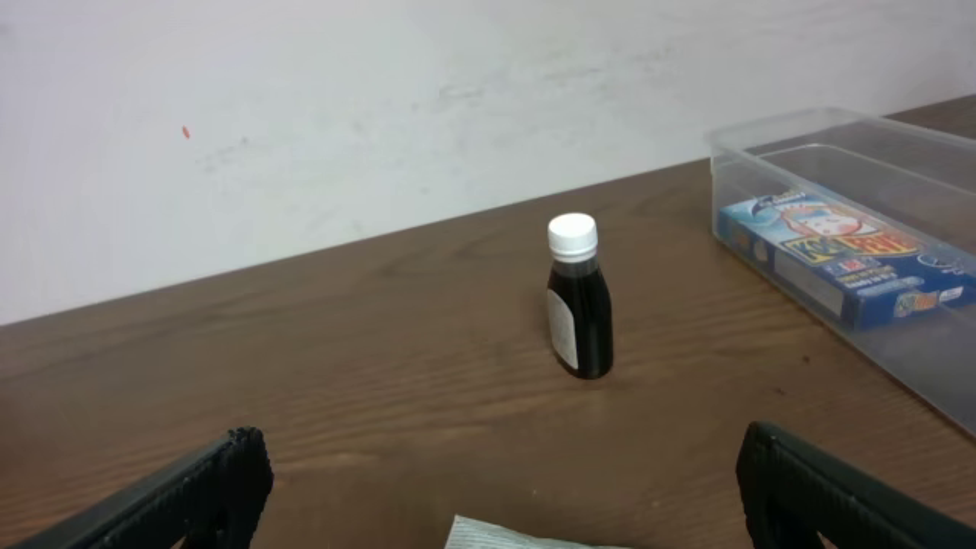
Q1. how much further forward from fingertips to the blue box seen at 865,275
Options: 3.8 cm | 20.7 cm | 6.7 cm | 11.8 cm
A1. 20.7 cm

Q2. What is the projected distance from the fingertips to the bottle seen at 581,322 along the approach direction?
Options: 40.4 cm | 5.1 cm | 10.1 cm | 20.3 cm
A2. 20.3 cm

Q3. how far left-right is the blue box seen at 865,275 relative to the hand
Options: 23.5 cm right | 23.5 cm left
A3. 23.5 cm right

